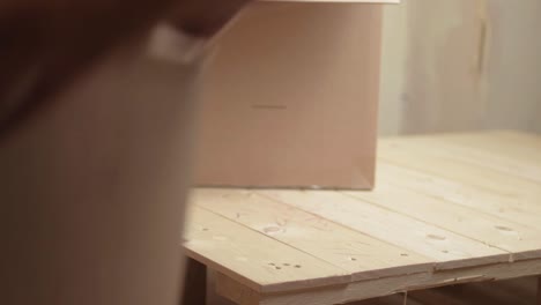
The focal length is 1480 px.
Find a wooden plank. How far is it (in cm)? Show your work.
Pixel: (393, 229)
Endpoints: (257, 192), (509, 259)
Size in pixels = sqrt((509 - 257)^2 + (259 - 192)^2) = 261 px
True size ≈ 33.0 cm
Depth = focal length * true size / size in pixels = 1480 * 33.0 / 261 = 187.1 cm
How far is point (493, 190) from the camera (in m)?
2.121
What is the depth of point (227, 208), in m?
1.929
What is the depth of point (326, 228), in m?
1.859
